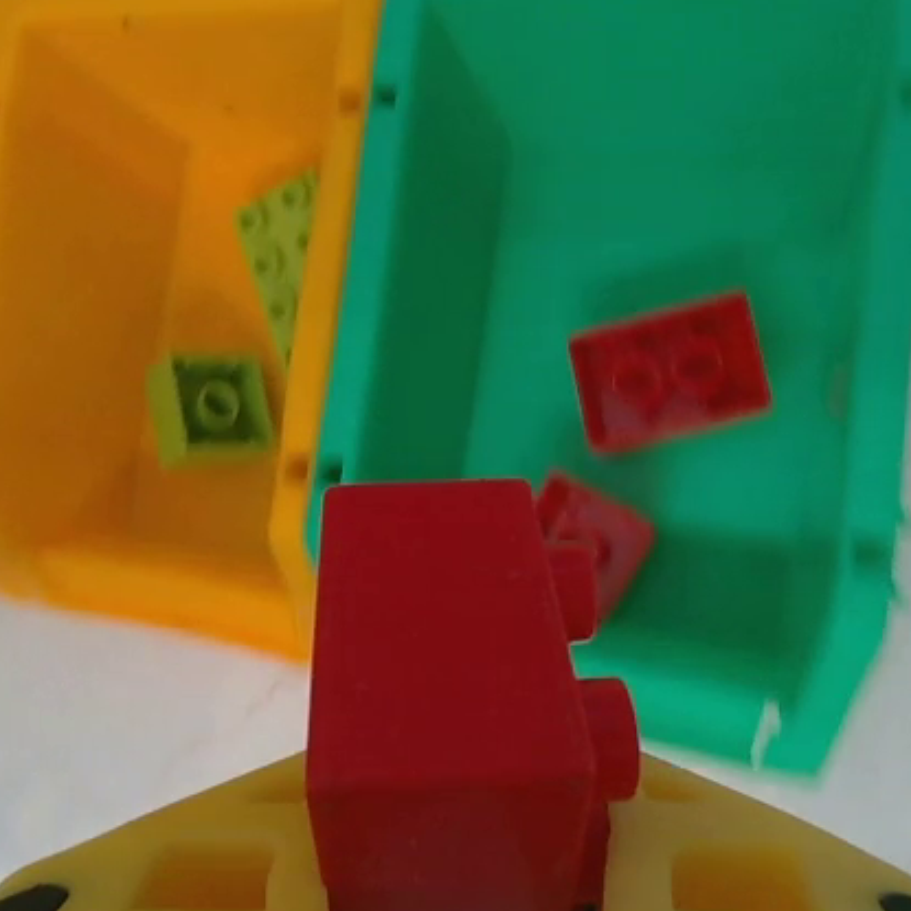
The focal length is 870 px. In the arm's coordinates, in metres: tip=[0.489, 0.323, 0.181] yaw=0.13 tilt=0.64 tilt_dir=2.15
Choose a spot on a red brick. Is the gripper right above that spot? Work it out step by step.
Red brick: pixel (451, 729)
Where the gripper would land: (617, 675)
Error right in the image ≈ 0.009 m (as if seen from straight overhead; perspective puts the point's pixel left of the landing spot)
Error up in the image ≈ 0.014 m (as if seen from straight overhead; perspective puts the point's pixel below the landing spot)
Image right, in the arm's axes = (cos(yaw), sin(yaw)) = (cos(0.13), sin(0.13)) = (0.992, 0.130)
Image up, in the arm's axes = (-sin(yaw), cos(yaw)) = (-0.130, 0.992)
Move = error right × image right + error up × image up = 0.009 × (0.992, 0.130) + 0.014 × (-0.130, 0.992) = (0.007, 0.015) m
Goal = tip + move = (0.489, 0.323) + (0.007, 0.015) = (0.496, 0.338) m
Length of the move = √(0.007² + 0.015²) = 0.017 m
Lined up (within 0.02 m)? 0.017 < 0.02, so yes
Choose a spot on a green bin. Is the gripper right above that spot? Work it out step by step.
Green bin: pixel (683, 159)
Where the gripper would land: (617, 675)
Error right in the image ≈ 0.016 m
Error up in the image ≈ 0.143 m
Image right, in the arm's axes = (cos(yaw), sin(yaw)) = (cos(0.13), sin(0.13)) = (0.992, 0.130)
Image up, in the arm's axes = (-sin(yaw), cos(yaw)) = (-0.130, 0.992)
Move = error right × image right + error up × image up = 0.016 × (0.992, 0.130) + 0.143 × (-0.130, 0.992) = (-0.003, 0.144) m
Goal = tip + move = (0.489, 0.323) + (-0.003, 0.144) = (0.486, 0.467) m
Length of the move = √((-0.003)² + 0.144²) = 0.144 m
Lined up (within 0.02 m)? 0.144 ≥ 0.02, so no
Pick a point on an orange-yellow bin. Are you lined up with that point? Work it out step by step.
Orange-yellow bin: pixel (88, 246)
Where the gripper would land: (617, 675)
Error right in the image ≈ -0.164 m
Error up in the image ≈ 0.125 m
Image right, in the arm's axes = (cos(yaw), sin(yaw)) = (cos(0.13), sin(0.13)) = (0.992, 0.130)
Image up, in the arm's axes = (-sin(yaw), cos(yaw)) = (-0.130, 0.992)
Move = error right × image right + error up × image up = -0.164 × (0.992, 0.130) + 0.125 × (-0.130, 0.992) = (-0.179, 0.103) m
Goal = tip + move = (0.489, 0.323) + (-0.179, 0.103) = (0.310, 0.426) m
Length of the move = √((-0.179)² + 0.103²) = 0.207 m
Lined up (within 0.02 m)? 0.207 ≥ 0.02, so no
